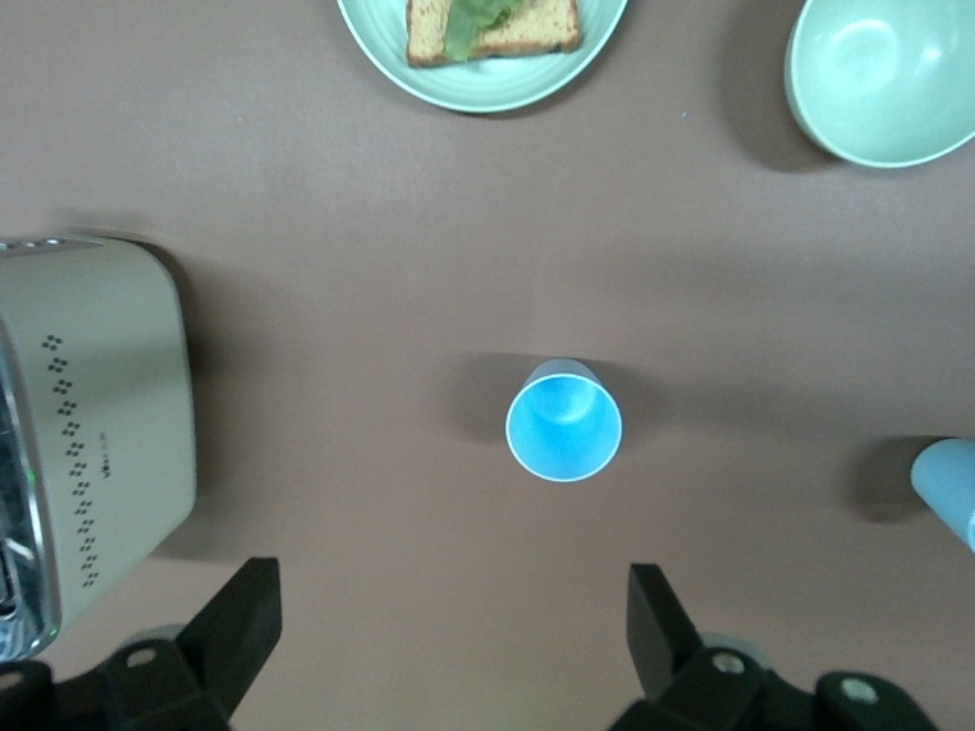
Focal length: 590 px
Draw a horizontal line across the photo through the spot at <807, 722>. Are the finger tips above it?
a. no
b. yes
b. yes
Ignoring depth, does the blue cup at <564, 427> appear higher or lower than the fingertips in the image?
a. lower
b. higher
b. higher
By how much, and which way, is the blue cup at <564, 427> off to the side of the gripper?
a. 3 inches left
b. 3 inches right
b. 3 inches right
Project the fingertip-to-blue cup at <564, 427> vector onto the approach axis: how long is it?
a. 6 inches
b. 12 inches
b. 12 inches
